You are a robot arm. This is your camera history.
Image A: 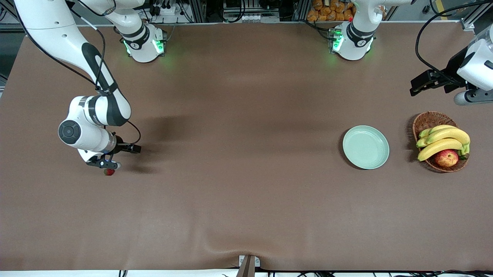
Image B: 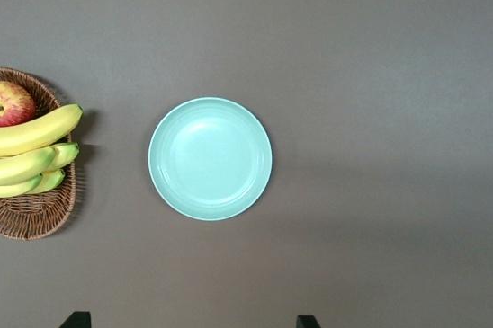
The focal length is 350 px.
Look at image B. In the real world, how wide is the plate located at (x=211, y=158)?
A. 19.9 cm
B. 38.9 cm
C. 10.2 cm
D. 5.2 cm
A
